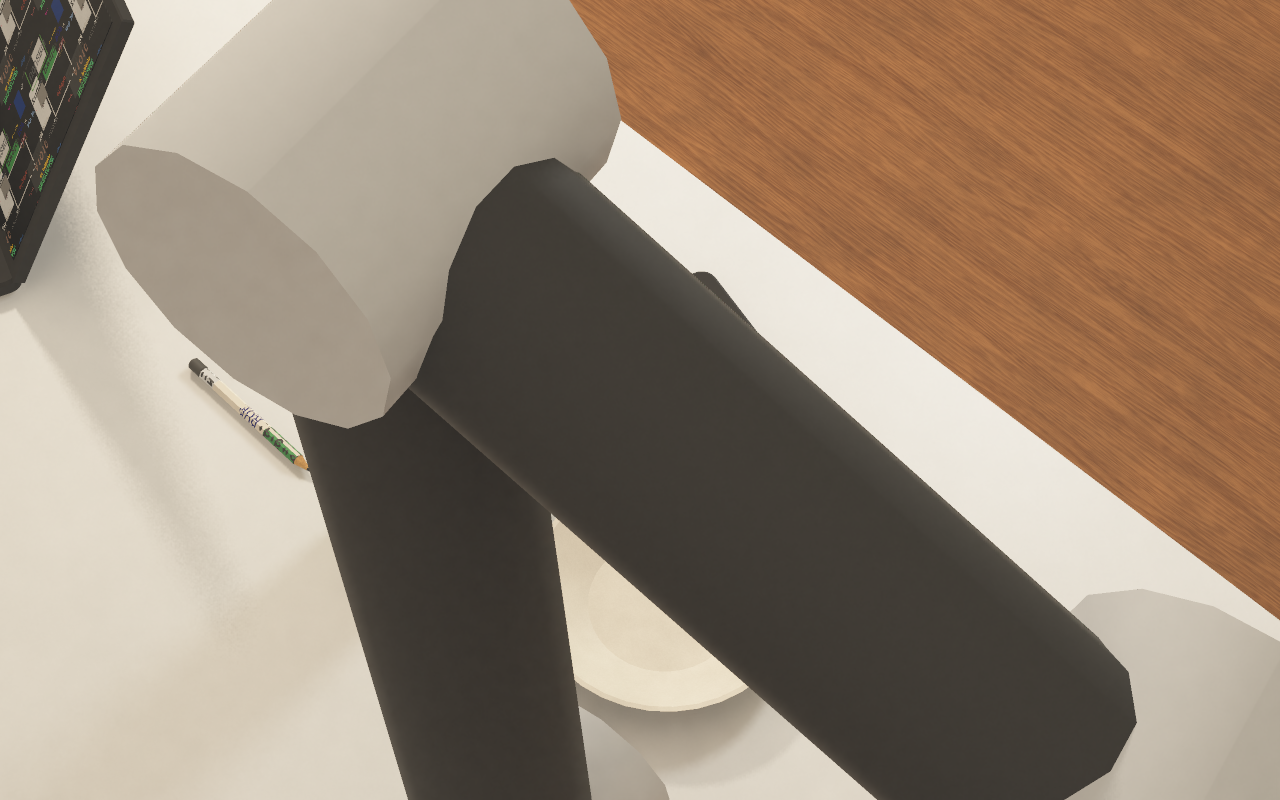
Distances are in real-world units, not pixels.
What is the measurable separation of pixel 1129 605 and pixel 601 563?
0.614 metres

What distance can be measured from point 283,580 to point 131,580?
8.8cm

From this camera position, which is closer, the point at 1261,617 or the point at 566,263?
the point at 566,263

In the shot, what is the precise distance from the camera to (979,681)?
23.68 inches

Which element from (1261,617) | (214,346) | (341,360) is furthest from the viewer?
(1261,617)

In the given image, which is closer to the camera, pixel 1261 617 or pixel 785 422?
pixel 785 422

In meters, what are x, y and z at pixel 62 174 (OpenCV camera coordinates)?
(-0.349, -0.136, 1.278)

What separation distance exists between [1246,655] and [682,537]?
0.570 feet

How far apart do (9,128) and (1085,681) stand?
926mm

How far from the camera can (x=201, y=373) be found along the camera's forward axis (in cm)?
130.2

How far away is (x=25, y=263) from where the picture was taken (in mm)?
1324

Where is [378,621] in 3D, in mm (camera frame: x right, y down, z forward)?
(-95, 81, 771)

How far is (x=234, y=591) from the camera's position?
4.018ft

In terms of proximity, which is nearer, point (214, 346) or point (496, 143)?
point (496, 143)

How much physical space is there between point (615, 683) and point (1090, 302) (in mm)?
1093

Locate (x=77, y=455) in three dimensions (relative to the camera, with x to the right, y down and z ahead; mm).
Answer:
(-339, 33, 1275)

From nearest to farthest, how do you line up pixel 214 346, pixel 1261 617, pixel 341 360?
pixel 341 360 < pixel 214 346 < pixel 1261 617

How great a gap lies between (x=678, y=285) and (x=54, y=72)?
2.551 ft

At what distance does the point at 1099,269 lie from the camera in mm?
2157

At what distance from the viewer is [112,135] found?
141.8 centimetres

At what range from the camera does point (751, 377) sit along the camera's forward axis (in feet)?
1.980

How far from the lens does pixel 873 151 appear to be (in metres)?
2.240

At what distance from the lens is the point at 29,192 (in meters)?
1.309
